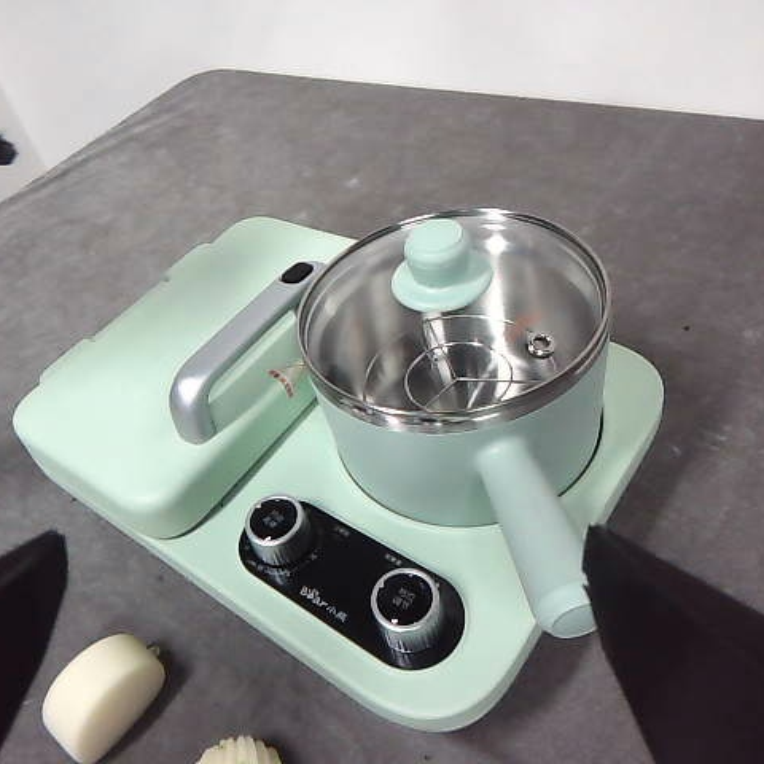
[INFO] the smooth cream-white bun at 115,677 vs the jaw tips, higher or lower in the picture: lower
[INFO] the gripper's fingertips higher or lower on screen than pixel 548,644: higher
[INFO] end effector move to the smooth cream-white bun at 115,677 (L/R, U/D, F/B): left by 11 cm; down by 21 cm; forward by 20 cm
